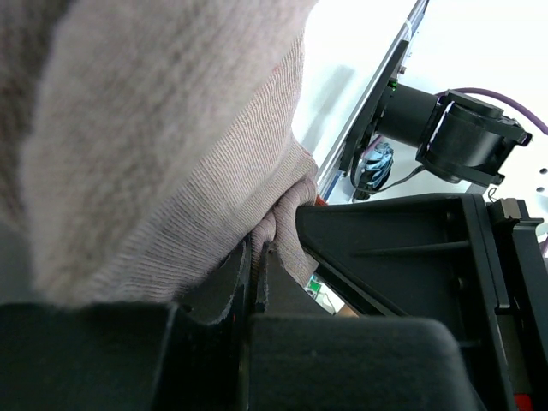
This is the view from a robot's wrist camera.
Q1. Let me know the depth of point (443, 68). Answer in centimeters.
A1. 62.1

Q2. Let me know the depth of point (491, 41). Answer in centimeters.
A2. 54.8

Q3. Let me know the depth of point (44, 330). Answer in centimeters.
A3. 3.2

Q4. Let me know the depth of point (388, 97). Answer in centimeters.
A4. 38.0

Q5. Let me know the depth of point (501, 370). Answer in centimeters.
A5. 11.8

Q6. Let me know the depth of point (224, 134). Answer in centimeters.
A6. 9.8

